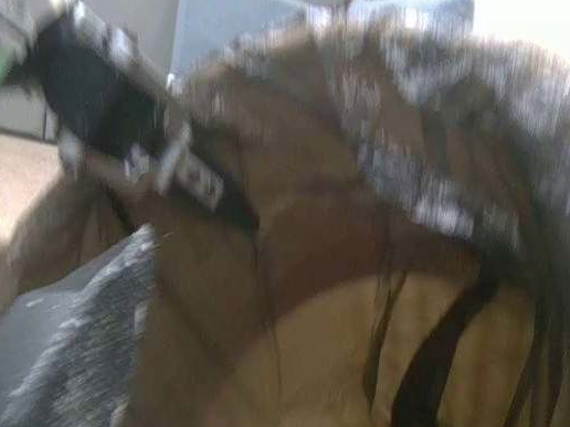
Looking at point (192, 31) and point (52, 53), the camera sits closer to point (52, 53).
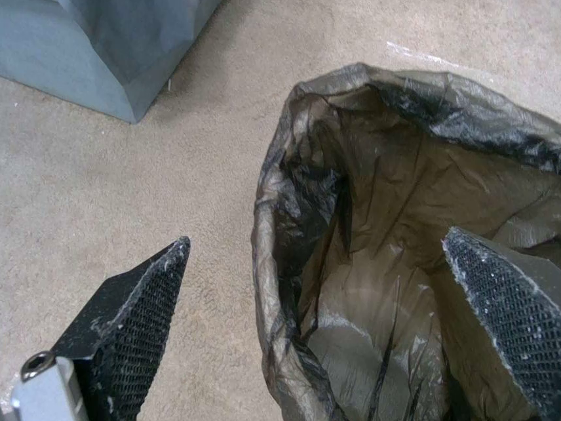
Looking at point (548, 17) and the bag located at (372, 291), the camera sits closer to the bag located at (372, 291).
